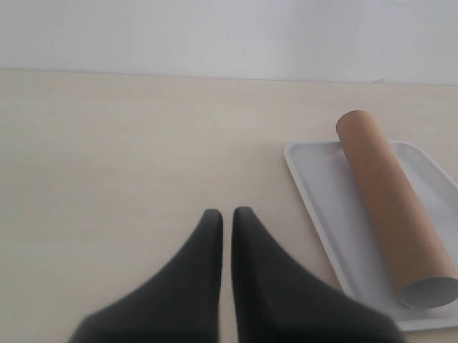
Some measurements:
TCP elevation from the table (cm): 16.8
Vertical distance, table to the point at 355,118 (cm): 5.4
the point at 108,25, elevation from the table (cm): 8.7
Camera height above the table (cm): 26.2
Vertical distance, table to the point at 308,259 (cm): 0.0
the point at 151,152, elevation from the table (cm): 0.0
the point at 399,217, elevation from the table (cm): 4.4
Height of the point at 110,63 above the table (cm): 1.9
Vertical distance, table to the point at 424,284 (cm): 2.9
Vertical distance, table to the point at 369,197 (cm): 2.9
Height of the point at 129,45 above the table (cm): 5.5
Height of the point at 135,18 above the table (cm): 10.1
